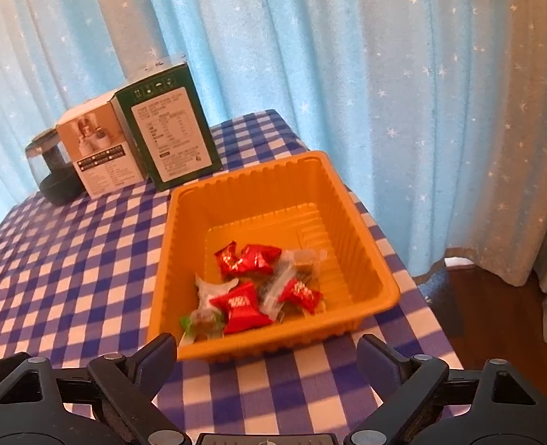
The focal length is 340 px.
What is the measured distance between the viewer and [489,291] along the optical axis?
1.122m

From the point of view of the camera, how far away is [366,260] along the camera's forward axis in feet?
0.986

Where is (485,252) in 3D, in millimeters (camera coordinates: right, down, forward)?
(806, 94, 1141)

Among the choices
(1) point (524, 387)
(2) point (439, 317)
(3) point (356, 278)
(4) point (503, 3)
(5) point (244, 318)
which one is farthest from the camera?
(2) point (439, 317)

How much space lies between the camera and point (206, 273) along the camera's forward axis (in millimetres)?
416

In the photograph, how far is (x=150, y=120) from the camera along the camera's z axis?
52.9 cm

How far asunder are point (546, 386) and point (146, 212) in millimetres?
1263

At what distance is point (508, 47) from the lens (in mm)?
696

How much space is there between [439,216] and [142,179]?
893mm

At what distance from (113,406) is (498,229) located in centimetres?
129.9

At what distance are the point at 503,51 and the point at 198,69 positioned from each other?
32.42 inches

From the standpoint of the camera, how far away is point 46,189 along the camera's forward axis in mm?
662

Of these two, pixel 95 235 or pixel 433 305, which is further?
pixel 433 305

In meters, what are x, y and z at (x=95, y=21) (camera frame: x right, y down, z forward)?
(-0.481, -0.569, 0.748)

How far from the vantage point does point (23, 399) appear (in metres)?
0.062

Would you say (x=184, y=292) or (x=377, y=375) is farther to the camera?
(x=184, y=292)

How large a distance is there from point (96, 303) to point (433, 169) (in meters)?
0.877

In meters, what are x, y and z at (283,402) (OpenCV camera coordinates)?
(0.009, 0.153, 0.269)

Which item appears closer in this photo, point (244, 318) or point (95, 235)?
point (244, 318)

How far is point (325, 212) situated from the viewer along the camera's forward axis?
0.430m

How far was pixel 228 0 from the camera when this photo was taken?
66.0cm

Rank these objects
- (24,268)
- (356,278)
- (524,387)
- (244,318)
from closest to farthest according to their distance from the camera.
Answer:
1. (524,387)
2. (244,318)
3. (356,278)
4. (24,268)

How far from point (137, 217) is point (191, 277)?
232 millimetres
